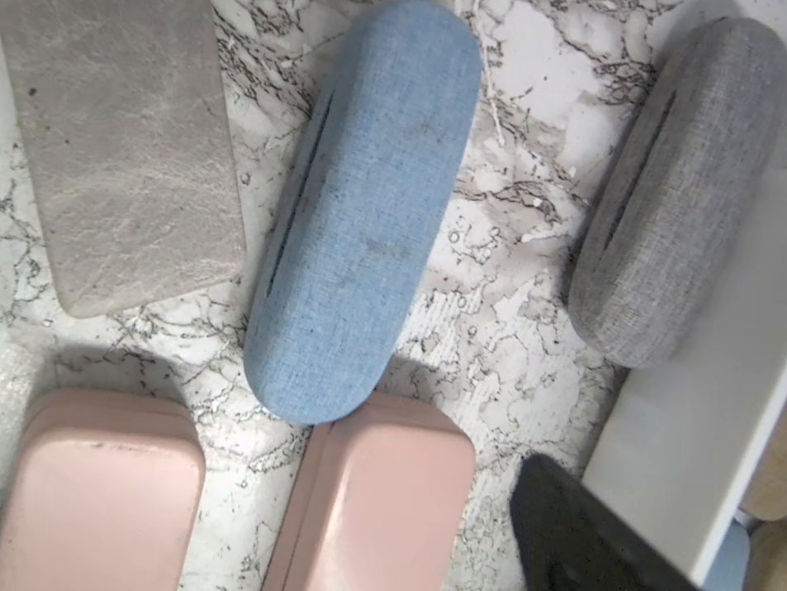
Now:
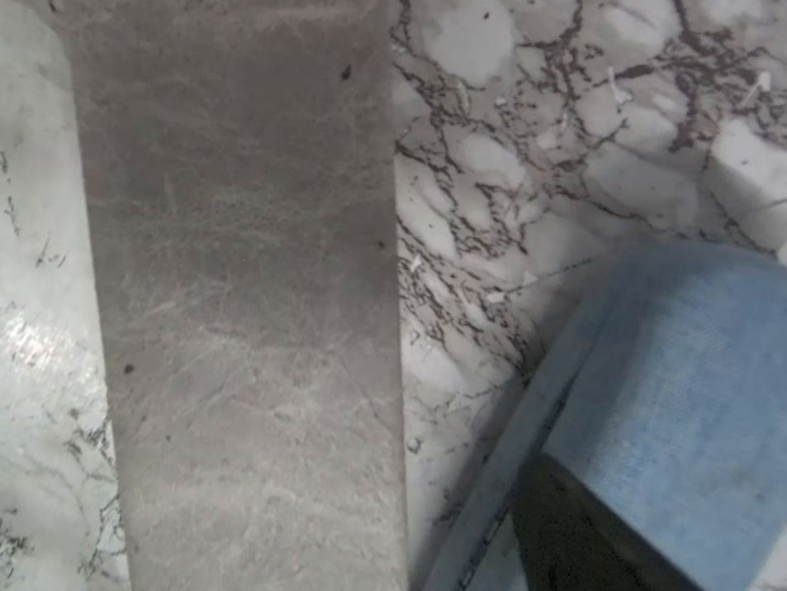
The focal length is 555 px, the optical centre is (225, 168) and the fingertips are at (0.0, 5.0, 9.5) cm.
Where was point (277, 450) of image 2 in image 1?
[145, 142]
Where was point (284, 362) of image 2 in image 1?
[143, 77]
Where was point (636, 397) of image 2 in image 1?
[363, 82]
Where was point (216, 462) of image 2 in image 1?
[104, 156]
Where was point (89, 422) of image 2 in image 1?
out of view
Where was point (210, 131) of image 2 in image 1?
out of view
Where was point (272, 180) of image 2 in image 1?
out of view
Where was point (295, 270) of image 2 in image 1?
[143, 10]
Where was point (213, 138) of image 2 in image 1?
out of view
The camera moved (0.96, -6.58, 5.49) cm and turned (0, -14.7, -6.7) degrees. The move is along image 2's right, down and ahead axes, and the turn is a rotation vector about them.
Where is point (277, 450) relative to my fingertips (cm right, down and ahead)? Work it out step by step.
Same point in image 1: (145, 142)
Lens distortion: small
With the camera's turn undone = (145, 142) rotated by (0, 14.7, 6.7) degrees = (291, 141)
Disparity in y = 141 - 450 = -309 px
Pixels from centre = 141 - 168 = -27 px
Depth = (focal length · move down - pixels from centre · move ahead) / disparity = (555 · (-6.58) - (-27) · 5.49) / (-309) = (-3651.9 - (-148.23)) / (-309) = -3503.67 / (-309) = 11.3 cm
Right of the camera ≈ 1.0 cm
Down from the camera ≈ 5.4 cm
Offset = (right, down, depth) - fingertips = (1.0, 5.4, 11.3) - (0.0, 5.0, 9.5) = (1.0, 0.4, 1.8) cm
Between the fingers? maybe
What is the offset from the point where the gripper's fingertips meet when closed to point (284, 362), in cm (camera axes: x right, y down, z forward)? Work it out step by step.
Same point in image 1: (143, 77)
Lens distortion: small
With the camera's turn undone = (143, 77) rotated by (0, 14.7, 6.7) degrees = (297, 77)
Disparity in y = 77 - 362 = -285 px
Pixels from centre = 77 - 168 = -91 px
Depth = (focal length · move down - pixels from centre · move ahead) / disparity = (555 · (-6.58) - (-91) · 5.49) / (-285) = (-3651.9 - (-499.59)) / (-285) = -3152.31 / (-285) = 11.1 cm
Right of the camera ≈ 1.2 cm
Down from the camera ≈ 3.6 cm
Offset = (right, down, depth) - fingertips = (1.2, 3.6, 11.1) - (0.0, 5.0, 9.5) = (1.2, -1.4, 1.6) cm
Between the fingers? no
